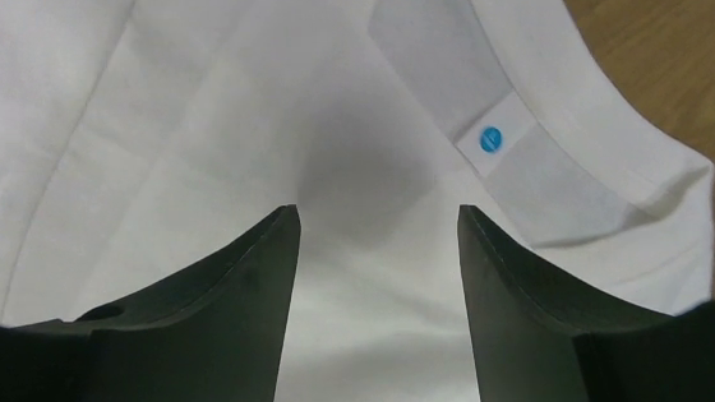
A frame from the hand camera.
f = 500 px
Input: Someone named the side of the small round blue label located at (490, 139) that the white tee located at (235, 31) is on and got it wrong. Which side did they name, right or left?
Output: Right.
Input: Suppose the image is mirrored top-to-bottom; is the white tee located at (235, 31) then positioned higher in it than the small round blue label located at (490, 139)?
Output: No.
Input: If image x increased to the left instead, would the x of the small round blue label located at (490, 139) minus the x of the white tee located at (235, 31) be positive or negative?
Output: Negative.
